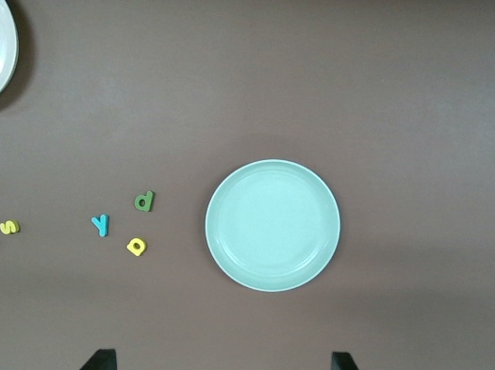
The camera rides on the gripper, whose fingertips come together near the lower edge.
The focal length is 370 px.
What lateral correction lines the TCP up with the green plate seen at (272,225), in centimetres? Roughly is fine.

It's 5 cm right.

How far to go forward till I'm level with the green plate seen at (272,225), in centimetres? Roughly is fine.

Roughly 40 cm ahead of the tips.

